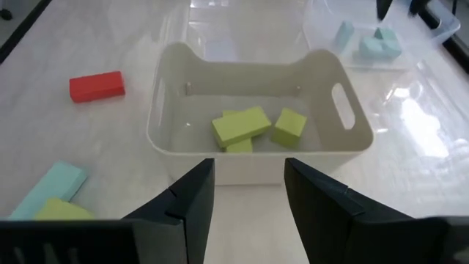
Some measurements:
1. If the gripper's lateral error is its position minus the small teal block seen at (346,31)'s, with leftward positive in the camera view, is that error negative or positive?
positive
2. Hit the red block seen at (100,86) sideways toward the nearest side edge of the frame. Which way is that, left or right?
left
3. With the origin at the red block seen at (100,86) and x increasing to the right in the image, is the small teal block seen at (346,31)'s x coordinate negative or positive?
positive
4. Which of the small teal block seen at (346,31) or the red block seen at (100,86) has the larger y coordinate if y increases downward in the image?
the red block
